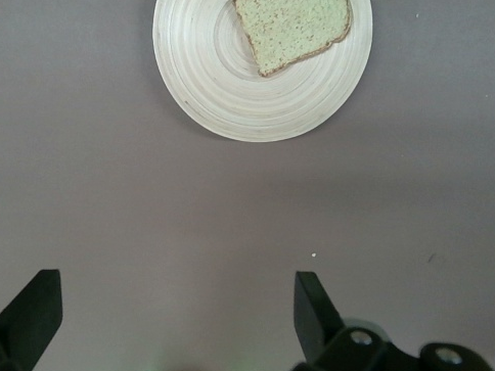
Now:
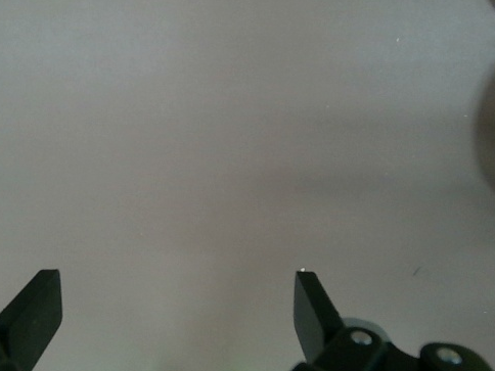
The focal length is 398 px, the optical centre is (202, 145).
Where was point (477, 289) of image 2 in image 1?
[492, 278]
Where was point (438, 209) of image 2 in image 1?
[454, 193]
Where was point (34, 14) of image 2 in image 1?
out of view
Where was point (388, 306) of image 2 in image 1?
[399, 293]
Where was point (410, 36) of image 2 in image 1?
[430, 11]
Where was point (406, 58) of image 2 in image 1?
[425, 35]
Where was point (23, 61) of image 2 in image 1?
[25, 33]
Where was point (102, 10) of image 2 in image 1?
out of view
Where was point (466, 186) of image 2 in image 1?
[485, 170]
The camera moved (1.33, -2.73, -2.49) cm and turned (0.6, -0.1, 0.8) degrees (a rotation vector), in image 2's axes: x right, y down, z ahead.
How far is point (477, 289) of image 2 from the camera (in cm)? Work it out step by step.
Match in image 1: (492, 278)
Lens distortion: small
Corrected for the turn = (492, 278) rotated by (-0.6, 0.1, -0.8) degrees = (496, 279)
Disparity in x = 496 - 477 = 19 px
Pixels from centre = 496 - 202 = 294 px
Depth = (focal length * move right - pixels from centre * move ahead) / disparity = (398 * 1.33 - 294 * (-2.49)) / 19 = (529.34 - (-732.06)) / 19 = 1261.4 / 19 = 66.4 cm
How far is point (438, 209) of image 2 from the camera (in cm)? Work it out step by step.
Match in image 1: (454, 193)
Lens distortion: small
Corrected for the turn = (454, 193) rotated by (-0.6, 0.1, -0.8) degrees = (456, 194)
Disparity in x = 456 - 438 = 18 px
Pixels from centre = 456 - 202 = 254 px
Depth = (focal length * move right - pixels from centre * move ahead) / disparity = (398 * 1.33 - 254 * (-2.49)) / 18 = (529.34 - (-632.46)) / 18 = 1161.8 / 18 = 64.5 cm
